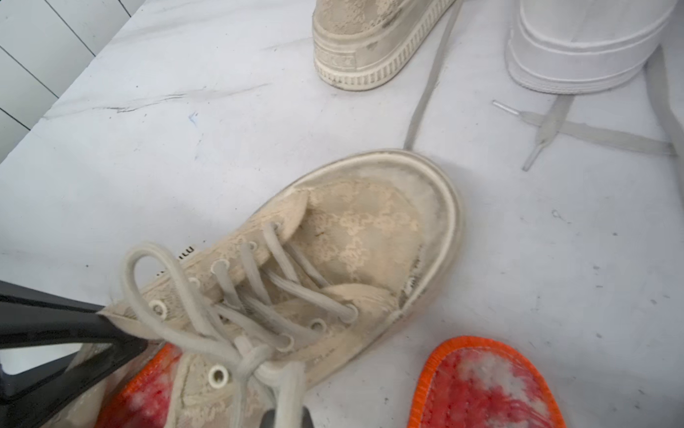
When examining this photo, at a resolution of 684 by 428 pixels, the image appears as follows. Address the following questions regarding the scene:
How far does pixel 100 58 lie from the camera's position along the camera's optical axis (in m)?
0.441

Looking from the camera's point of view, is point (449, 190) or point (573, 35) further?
point (573, 35)

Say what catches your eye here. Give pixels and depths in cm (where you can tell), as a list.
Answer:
- orange insole (126, 425): 13.2 cm
- sneaker (363, 236): 17.7 cm
- knotted shoelace (255, 363)

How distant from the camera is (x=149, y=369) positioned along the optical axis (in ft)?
0.460

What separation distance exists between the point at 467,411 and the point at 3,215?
0.488m

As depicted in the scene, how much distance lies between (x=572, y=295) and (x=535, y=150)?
0.088m

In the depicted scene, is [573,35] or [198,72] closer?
[573,35]

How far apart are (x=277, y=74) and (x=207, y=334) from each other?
27.7 centimetres

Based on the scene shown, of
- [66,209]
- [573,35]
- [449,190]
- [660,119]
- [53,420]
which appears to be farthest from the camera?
[66,209]

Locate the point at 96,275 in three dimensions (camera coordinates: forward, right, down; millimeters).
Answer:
(259, -218, 50)

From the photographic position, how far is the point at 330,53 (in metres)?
0.271

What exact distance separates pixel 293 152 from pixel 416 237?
0.142 metres

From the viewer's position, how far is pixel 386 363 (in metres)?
0.193

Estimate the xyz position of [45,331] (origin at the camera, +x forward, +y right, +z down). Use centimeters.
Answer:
(10.7, -11.4, 4.2)

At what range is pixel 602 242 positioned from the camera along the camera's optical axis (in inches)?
8.16

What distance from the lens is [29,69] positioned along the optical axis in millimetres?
402

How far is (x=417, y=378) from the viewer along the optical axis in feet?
0.614

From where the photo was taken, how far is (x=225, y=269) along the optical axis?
0.142m
